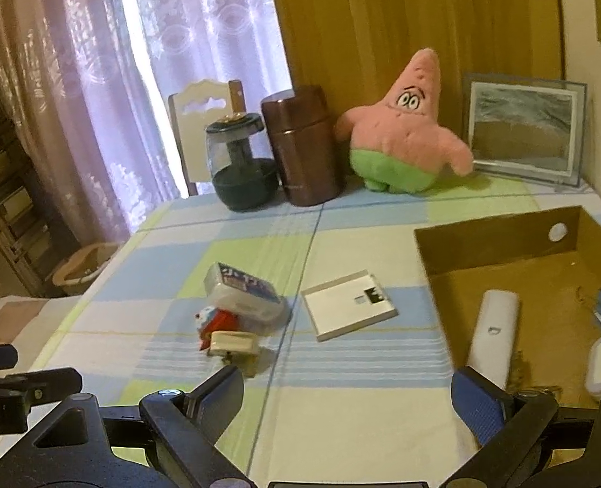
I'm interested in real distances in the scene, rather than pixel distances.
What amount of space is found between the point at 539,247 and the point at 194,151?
1.318 meters

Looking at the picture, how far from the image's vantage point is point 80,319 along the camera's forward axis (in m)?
0.544

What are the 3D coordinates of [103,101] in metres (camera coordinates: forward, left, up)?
(1.617, 0.915, 0.662)

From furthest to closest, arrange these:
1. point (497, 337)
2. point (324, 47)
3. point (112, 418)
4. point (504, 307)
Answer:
point (324, 47), point (504, 307), point (497, 337), point (112, 418)

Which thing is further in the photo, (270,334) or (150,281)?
(150,281)

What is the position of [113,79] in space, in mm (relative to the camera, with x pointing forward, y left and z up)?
(1557, 848, 740)

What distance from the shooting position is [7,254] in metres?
1.691

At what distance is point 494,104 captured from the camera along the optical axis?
0.586 meters

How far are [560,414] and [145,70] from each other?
1808mm

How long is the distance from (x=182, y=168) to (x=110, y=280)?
102.3 cm

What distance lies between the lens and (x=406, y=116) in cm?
58.2

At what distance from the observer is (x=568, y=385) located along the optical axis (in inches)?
10.64

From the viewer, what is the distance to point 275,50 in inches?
57.24

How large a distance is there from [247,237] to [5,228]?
1846mm

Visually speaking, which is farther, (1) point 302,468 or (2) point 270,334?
(2) point 270,334

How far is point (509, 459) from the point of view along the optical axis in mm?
58

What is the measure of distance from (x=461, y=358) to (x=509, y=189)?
36.6cm

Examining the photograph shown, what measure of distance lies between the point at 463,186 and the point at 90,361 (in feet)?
2.011

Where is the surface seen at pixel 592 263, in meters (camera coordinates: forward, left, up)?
(0.372, -0.330, -0.017)

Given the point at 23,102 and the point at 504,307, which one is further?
the point at 23,102

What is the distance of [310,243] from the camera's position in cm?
58.1

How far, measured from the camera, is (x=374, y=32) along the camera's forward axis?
612 mm

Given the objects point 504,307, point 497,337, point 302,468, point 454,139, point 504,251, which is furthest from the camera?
point 454,139
